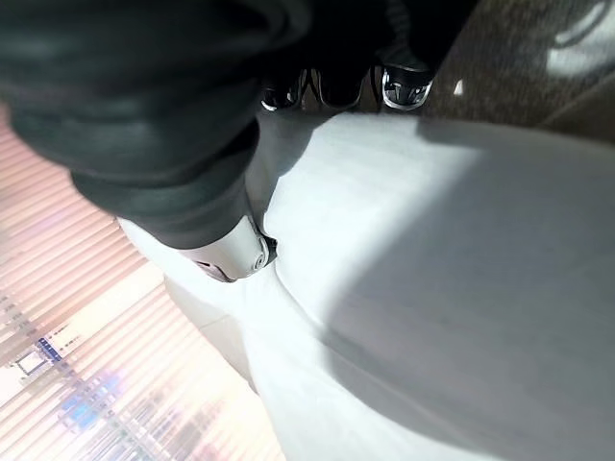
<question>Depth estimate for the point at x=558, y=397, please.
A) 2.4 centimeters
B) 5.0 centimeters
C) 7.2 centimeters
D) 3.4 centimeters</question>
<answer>C)</answer>
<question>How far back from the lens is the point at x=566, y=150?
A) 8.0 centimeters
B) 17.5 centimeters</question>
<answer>A)</answer>
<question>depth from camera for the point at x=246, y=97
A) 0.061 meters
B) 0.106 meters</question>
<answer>A)</answer>
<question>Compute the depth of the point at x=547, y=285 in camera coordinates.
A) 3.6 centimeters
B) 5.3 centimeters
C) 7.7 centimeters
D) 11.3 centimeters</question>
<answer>C)</answer>
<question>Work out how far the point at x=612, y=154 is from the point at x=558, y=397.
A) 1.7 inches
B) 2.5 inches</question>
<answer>B)</answer>
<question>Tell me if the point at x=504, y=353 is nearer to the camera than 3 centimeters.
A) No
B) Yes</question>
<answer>A)</answer>
